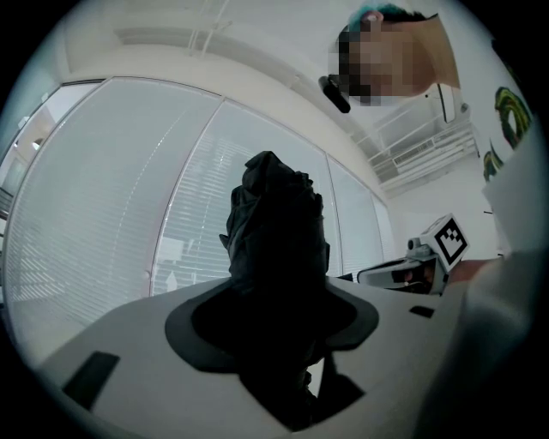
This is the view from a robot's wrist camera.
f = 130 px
From the lens, point (280, 143) is about 936 millimetres away.
Between point (334, 189) and point (208, 111), the object deeper in the scene is point (334, 189).
In terms of distance to the camera, between point (339, 220) and point (388, 183) the larger belongs to point (388, 183).
The actual distance between point (339, 220) and point (334, 189) is close to 331 millimetres.
